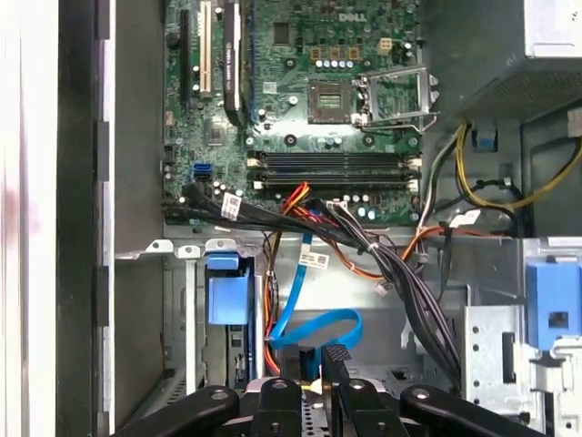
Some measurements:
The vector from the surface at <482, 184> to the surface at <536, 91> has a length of 114 mm.
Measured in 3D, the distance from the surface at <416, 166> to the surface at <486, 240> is 125 mm.
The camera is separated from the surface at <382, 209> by 349 mm.
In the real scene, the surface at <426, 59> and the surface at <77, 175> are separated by 320 mm, point to point.
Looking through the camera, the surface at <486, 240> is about 228 mm away.
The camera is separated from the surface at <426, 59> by 346 mm.
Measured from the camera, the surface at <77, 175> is 185 mm away.
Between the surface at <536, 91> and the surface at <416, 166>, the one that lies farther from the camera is the surface at <416, 166>.
